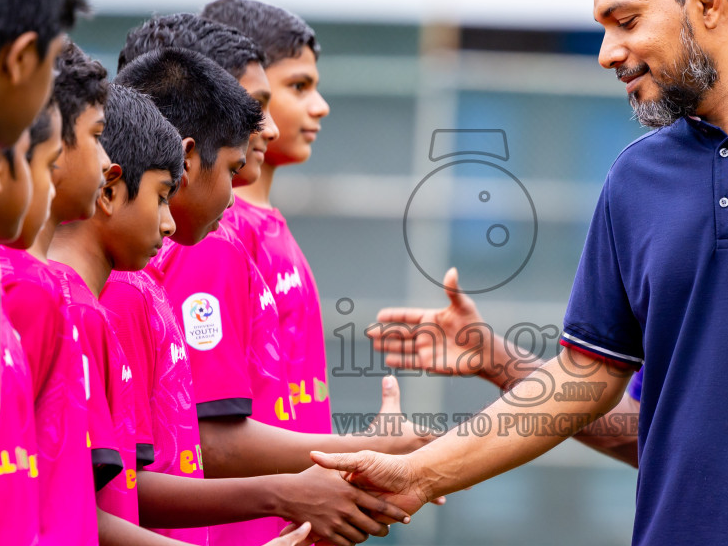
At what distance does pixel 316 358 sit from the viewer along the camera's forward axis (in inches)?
352

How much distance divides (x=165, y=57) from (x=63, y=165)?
1846mm

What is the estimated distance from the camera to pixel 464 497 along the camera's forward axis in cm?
2667

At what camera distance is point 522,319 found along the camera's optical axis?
25722 millimetres

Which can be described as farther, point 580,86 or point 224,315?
point 580,86

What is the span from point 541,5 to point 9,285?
1458 inches

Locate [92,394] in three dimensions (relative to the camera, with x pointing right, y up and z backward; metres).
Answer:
(-0.53, -0.24, -6.58)

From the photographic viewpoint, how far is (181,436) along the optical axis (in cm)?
744

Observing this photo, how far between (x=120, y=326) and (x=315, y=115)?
7.99ft

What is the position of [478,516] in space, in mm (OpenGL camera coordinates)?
(891, -1896, -26229)

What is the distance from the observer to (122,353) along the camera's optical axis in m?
6.87

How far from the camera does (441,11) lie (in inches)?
1128

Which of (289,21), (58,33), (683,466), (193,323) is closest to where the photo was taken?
(58,33)

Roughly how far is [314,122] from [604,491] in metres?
16.6

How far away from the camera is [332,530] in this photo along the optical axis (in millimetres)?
7623

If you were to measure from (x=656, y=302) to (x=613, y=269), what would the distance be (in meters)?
0.43

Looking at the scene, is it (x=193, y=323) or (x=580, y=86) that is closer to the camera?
(x=193, y=323)

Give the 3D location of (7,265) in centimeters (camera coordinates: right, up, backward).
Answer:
(-67, 1, -633)

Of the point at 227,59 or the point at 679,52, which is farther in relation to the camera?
the point at 227,59

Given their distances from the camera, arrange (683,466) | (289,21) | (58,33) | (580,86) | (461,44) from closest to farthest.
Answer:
(58,33) → (683,466) → (289,21) → (580,86) → (461,44)

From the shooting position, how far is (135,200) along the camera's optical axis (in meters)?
7.07

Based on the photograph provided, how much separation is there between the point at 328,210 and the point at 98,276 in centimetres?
1910

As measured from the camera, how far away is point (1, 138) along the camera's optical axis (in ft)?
17.1
